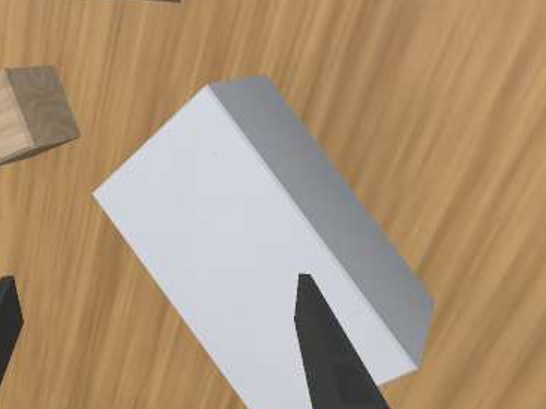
Q1. What's the lateral misalignment of the cube seen at (17, 114) relative to the jaws? I need it in centimetres. Round it. Just the number. Positive means right.
A1. -5

Q2. What side-to-side motion aligns the claw with the spot at pixel (528, 324)? I need it in centimetres. Round it. Just the number. Count right as positive.
A2. 11

Q3. How far must the end effector move forward until its tips are level with the box seen at (251, 238)? I need it in centimetres. Round it. Just the number.
A3. 3

Q4. With respect to the gripper, is the box seen at (251, 238) located on the left or on the right?
A4. right

Q5. What is the remaining forward travel for the fingers to reach the cube seen at (17, 114)? I need it in centimetres. Round it. Just the number.
A5. 9

Q6. Moving forward 4 cm along where it's aimed, does the hand stay short of the spot at pixel (528, 324)?
A6. Nope.

